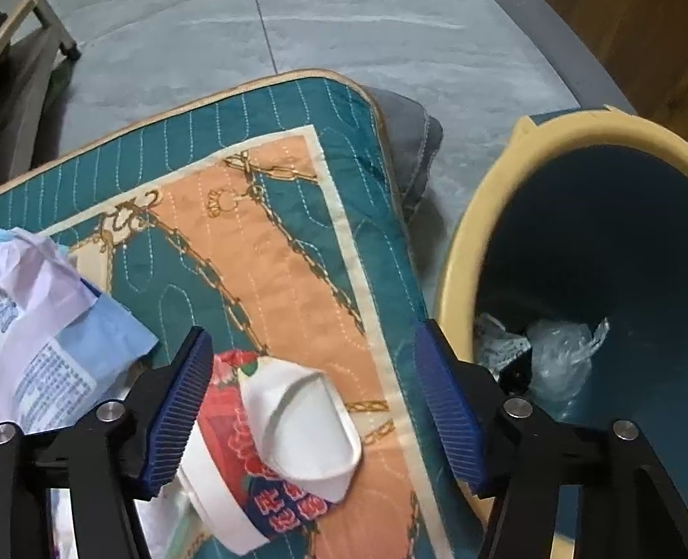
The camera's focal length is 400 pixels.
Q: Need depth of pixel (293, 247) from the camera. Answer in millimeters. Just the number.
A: 201
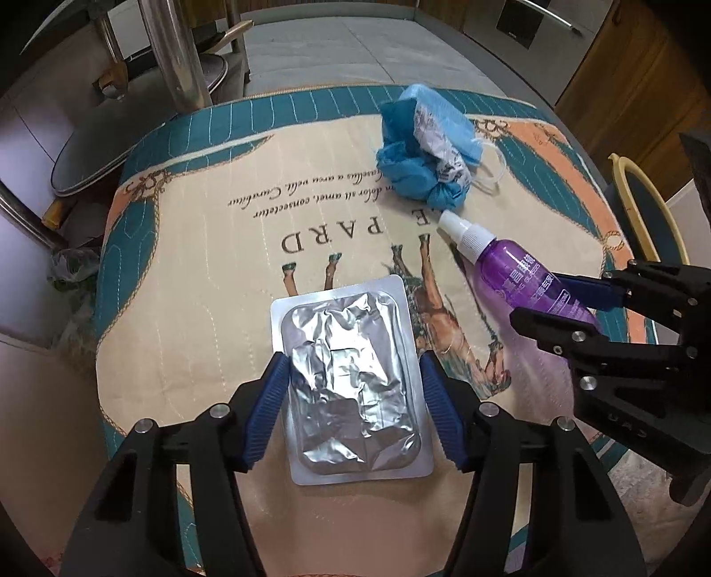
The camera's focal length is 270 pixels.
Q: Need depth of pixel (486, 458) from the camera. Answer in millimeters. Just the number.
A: 55
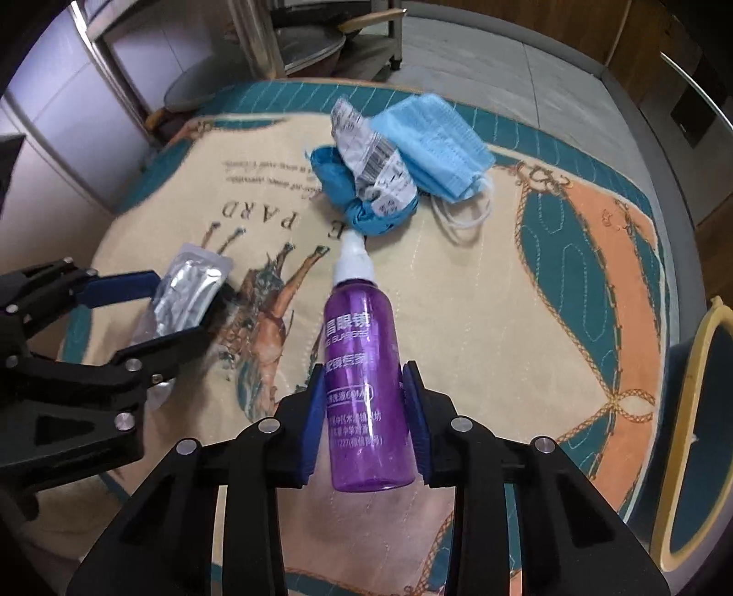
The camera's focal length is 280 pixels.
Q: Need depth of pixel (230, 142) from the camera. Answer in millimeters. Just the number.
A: 201
